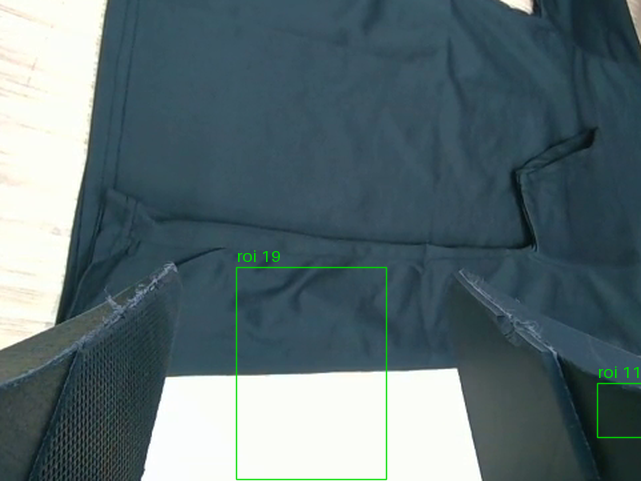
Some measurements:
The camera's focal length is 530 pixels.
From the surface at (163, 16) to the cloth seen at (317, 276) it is 20.7 centimeters.
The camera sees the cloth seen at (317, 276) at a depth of 38.5 centimeters.
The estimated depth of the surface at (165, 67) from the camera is 33.8 centimeters.
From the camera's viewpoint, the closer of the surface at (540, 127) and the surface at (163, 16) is the surface at (163, 16).
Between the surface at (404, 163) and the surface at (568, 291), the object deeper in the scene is the surface at (568, 291).
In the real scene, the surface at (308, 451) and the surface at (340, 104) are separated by 25.7 centimeters, point to point.
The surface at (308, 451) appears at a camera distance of 38.2 centimeters.
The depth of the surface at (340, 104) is 39.8 centimeters.
